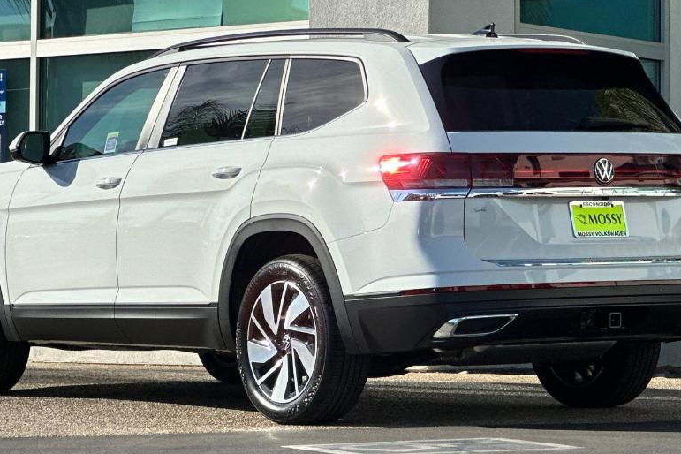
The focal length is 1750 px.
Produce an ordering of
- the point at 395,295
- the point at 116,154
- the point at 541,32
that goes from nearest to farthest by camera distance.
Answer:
the point at 395,295 < the point at 116,154 < the point at 541,32

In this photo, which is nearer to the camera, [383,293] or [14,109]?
[383,293]

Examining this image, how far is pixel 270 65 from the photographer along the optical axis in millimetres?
8439

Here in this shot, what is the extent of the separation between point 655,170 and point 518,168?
73 centimetres

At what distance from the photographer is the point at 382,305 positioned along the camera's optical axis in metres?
7.43

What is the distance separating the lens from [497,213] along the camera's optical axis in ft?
24.4

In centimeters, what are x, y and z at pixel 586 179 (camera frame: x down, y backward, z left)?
(-21, -761, -107)

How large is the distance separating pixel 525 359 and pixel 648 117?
4.19ft

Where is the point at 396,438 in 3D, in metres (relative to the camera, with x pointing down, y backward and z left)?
(0.89, -7.35, -0.23)

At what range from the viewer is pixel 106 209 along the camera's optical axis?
8.87m

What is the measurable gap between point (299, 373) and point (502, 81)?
62.7 inches

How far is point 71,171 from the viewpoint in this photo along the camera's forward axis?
9.23 metres

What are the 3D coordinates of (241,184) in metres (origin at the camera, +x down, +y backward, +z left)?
(-0.20, -8.08, 0.46)

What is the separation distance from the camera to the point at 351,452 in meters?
6.73

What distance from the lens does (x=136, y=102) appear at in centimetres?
905

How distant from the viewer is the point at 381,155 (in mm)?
7487

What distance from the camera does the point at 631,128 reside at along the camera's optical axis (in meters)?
7.91

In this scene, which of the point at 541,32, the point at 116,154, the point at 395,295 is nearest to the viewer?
the point at 395,295

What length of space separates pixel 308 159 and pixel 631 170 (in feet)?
4.69

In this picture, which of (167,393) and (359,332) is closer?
(359,332)

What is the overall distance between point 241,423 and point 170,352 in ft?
19.0

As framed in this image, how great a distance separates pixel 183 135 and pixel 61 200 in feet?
3.11
